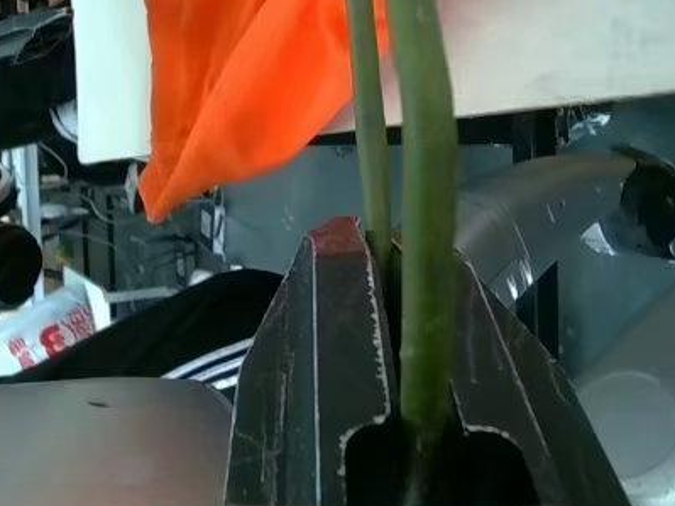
Q: Is point [623, 422] out past 10 cm from the camera? Yes or no?
A: yes
Q: What's the camera depth reading for point [295, 11]? Reply in plain English.
A: From the lens, point [295, 11] is about 24.3 cm away.
Q: Give the depth of point [408, 232] relative to the camera. Reply in plain English.
A: As far as I can tell, point [408, 232] is 6.2 cm from the camera.
Q: Estimate depth: point [657, 383]. Reply in plain English.
A: As far as I can tell, point [657, 383] is 31.2 cm from the camera.
Q: How far is point [447, 195] from where the picture was taken? Reply in plain English.
A: Point [447, 195] appears at a camera distance of 6.1 cm.
Q: Of point [271, 322] and point [570, 225], which one is farther from the camera? Reply in plain English.
A: Of the pair point [570, 225] and point [271, 322], the one farther out is point [570, 225].
Q: need distance point [570, 225] to point [623, 422]
Reply in plain English.
A: The distance from point [570, 225] to point [623, 422] is 27.2 cm.
